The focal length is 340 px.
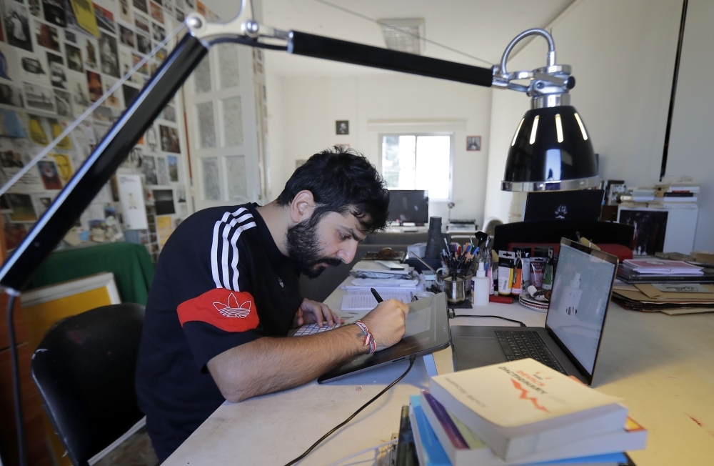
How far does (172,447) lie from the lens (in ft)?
2.90

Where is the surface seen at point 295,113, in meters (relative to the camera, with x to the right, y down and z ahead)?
(-1.01, -1.94, 5.59)

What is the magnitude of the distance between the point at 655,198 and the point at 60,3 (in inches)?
126

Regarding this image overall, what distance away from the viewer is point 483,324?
1.04 meters

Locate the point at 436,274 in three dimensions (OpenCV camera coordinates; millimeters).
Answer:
(314, 165, 1350)

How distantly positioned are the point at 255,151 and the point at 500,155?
3.48 meters

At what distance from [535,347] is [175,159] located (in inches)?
87.7

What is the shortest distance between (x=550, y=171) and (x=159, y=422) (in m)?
1.14

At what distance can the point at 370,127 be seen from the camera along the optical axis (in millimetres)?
5477

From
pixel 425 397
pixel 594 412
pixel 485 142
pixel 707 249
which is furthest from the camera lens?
pixel 485 142

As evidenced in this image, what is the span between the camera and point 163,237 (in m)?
2.12

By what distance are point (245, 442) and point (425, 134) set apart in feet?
18.0

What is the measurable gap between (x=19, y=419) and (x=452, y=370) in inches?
28.4

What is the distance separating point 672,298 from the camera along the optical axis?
1106mm

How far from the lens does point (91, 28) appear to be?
63.1 inches

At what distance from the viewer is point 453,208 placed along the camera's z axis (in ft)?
18.3

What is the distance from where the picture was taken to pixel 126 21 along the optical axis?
1799 mm

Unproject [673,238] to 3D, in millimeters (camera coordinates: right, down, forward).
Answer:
(1843, 31, 1989)

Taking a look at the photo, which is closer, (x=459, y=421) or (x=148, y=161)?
(x=459, y=421)

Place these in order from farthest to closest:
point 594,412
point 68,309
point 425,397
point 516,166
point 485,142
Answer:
point 485,142
point 68,309
point 516,166
point 425,397
point 594,412

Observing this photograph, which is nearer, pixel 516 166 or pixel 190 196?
pixel 516 166

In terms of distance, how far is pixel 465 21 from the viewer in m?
3.48
